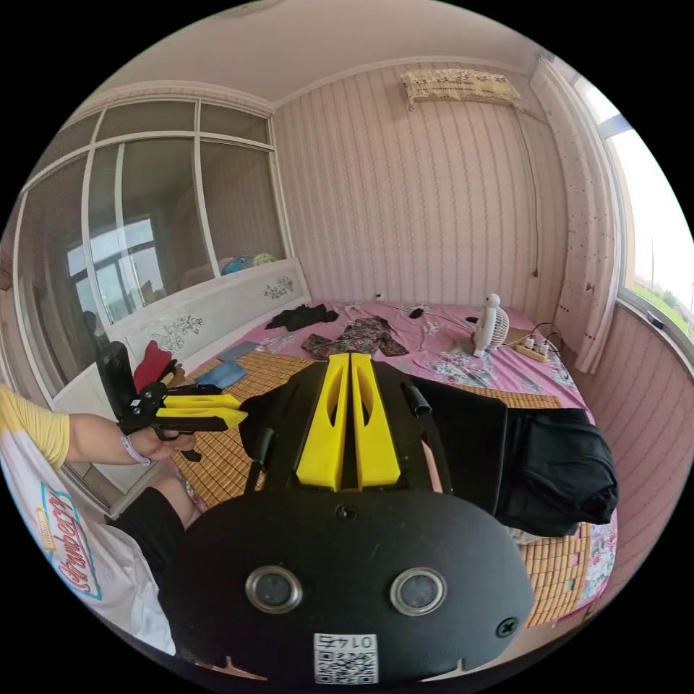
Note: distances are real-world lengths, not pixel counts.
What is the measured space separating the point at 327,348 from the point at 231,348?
0.80 metres

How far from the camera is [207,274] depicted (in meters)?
1.29

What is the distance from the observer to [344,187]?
4.826ft

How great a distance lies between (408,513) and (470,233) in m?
1.90

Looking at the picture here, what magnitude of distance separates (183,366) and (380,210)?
6.360 ft

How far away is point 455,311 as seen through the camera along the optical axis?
57.17 inches

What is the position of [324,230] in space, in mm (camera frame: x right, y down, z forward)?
(-223, -1181, 1751)

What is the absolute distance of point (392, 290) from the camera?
71.15 inches

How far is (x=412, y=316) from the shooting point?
1.44 metres

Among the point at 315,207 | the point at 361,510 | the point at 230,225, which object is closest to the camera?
the point at 361,510

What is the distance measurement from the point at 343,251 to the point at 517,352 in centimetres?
165.2

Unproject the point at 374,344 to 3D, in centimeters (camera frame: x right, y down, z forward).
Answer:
(14.2, -4.5, 108.8)

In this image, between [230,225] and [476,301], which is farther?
[230,225]

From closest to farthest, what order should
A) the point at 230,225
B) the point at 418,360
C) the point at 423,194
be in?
the point at 418,360 < the point at 423,194 < the point at 230,225

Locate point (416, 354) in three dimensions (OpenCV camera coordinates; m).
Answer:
(0.357, 0.009, 1.010)

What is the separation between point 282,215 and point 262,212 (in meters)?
0.29

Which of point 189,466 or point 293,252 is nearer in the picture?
point 189,466

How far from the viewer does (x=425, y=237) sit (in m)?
1.47

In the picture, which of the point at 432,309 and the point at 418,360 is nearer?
the point at 418,360

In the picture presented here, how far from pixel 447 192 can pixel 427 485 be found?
6.288 feet

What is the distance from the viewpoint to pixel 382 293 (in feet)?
6.09

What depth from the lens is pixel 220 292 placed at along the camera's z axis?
1282 mm

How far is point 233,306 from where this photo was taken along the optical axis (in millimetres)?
1388
